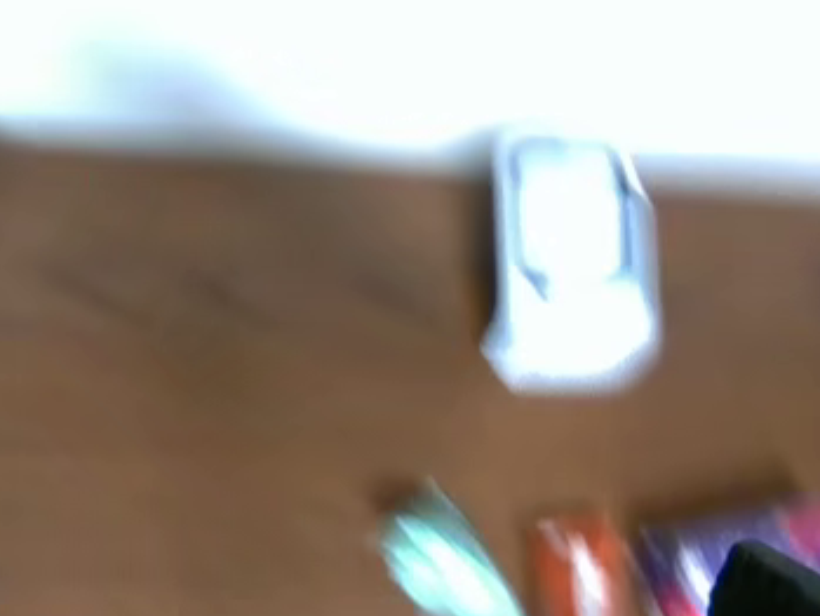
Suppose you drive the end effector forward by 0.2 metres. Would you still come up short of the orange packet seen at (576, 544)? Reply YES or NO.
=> YES
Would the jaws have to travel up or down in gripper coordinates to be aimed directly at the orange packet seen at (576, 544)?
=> Down
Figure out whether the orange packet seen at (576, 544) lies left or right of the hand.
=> Right
